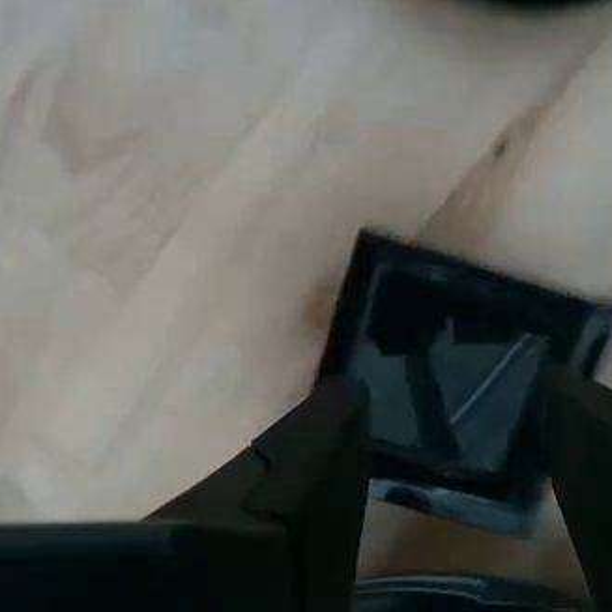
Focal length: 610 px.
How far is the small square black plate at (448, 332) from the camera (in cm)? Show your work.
True span ≈ 6.0 cm
Edge pixels: (417, 510), (488, 272)
Span in the image = √((488 - 417)² + (510 - 272)²) = 248 px
Distance = focal length × true span / span in the image = 610 × 6.0 / 248 = 14.8 cm
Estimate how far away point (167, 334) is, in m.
0.151
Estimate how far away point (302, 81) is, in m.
0.137
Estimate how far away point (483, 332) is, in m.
0.138
